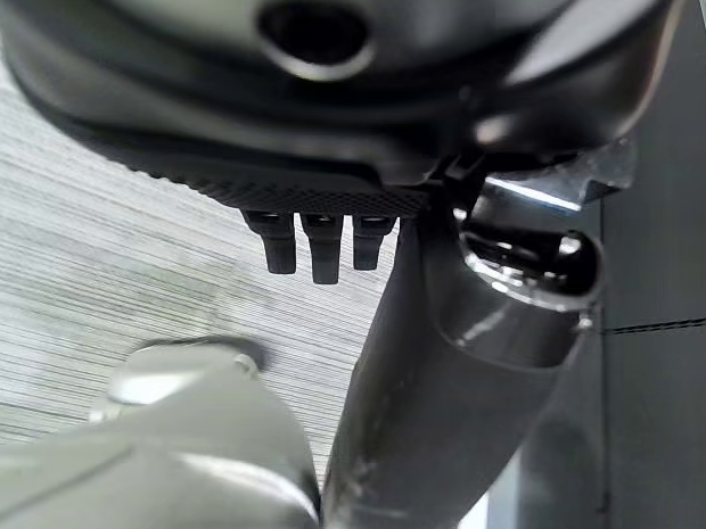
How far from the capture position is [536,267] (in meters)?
0.06

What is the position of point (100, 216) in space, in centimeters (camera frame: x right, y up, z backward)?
(-39.6, 7.5, -56.4)

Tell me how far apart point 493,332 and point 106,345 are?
62.1cm

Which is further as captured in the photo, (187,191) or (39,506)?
(187,191)

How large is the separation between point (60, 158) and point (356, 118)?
27.38 inches

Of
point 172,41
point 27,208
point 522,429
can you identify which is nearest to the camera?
point 172,41

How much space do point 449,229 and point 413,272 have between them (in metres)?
0.01

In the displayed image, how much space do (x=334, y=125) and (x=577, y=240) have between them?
0.05 m

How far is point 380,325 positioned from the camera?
0.08m

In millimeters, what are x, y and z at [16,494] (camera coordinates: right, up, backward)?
(-194, -133, -198)

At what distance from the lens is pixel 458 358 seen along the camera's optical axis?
2.54 inches

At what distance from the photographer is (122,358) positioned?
0.53 meters

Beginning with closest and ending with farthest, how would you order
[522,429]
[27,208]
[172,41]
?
[172,41] < [522,429] < [27,208]

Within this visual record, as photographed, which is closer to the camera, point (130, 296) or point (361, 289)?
point (130, 296)

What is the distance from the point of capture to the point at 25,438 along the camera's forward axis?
18.60 inches

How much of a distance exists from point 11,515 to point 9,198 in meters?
0.53

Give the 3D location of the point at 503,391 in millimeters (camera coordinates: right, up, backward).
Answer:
(29, -25, -66)

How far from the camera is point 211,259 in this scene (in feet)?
2.01

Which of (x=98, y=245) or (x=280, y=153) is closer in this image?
(x=280, y=153)

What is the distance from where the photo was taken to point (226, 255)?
623 millimetres

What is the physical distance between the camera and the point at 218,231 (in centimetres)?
62.7

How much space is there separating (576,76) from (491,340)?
4.2 centimetres

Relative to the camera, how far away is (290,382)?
61.6 cm
